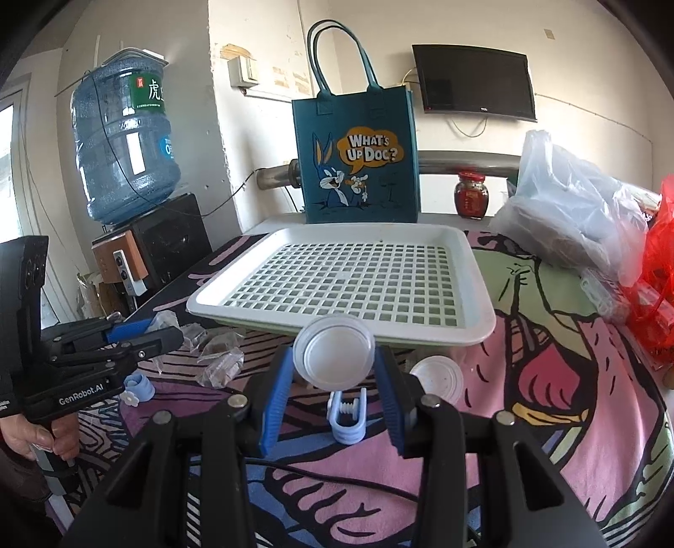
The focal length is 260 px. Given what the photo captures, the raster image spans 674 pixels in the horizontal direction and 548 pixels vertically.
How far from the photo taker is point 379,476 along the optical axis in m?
0.12

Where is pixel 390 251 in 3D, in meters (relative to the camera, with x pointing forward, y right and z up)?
(0.365, 0.082, 0.047)

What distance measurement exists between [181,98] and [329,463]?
30.92 inches

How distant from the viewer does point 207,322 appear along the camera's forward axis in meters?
0.29

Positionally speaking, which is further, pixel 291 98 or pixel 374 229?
pixel 291 98

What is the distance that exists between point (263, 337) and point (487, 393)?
214mm

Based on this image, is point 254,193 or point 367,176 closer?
point 367,176

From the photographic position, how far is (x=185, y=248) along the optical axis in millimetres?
536

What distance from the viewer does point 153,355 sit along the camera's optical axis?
0.14 m

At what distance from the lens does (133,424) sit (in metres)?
0.16

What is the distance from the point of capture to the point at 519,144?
1133 mm

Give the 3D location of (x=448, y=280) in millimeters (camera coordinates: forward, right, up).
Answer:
(286, 136, 5)

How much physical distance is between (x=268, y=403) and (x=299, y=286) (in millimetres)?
248

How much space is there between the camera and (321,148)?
509mm

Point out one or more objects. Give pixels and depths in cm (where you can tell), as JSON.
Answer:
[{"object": "small clear plastic cup", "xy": [335, 358]}, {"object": "blue clip", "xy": [348, 417], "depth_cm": 16.2}, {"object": "red jar", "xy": [471, 194], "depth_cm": 47.9}, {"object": "white cup", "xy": [438, 377], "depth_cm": 16.0}, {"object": "blue ring", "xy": [139, 388]}, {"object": "blue tote bag", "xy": [358, 165], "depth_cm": 50.8}]

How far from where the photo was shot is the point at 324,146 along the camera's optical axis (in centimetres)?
50.6

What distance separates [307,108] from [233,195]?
27.5 cm
